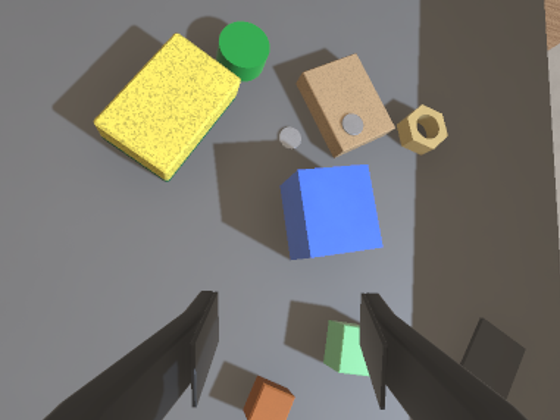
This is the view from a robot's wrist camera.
- For the box at column 343, row 99 and the sponge at column 168, row 107, which is farther from the camera?
= box
- For the point at column 491, row 125 and the coin at column 290, row 138, which is farther from the camera?
= point at column 491, row 125
- For the point at column 287, row 65 and the block at column 329, row 212, which is farther from the camera?
= point at column 287, row 65
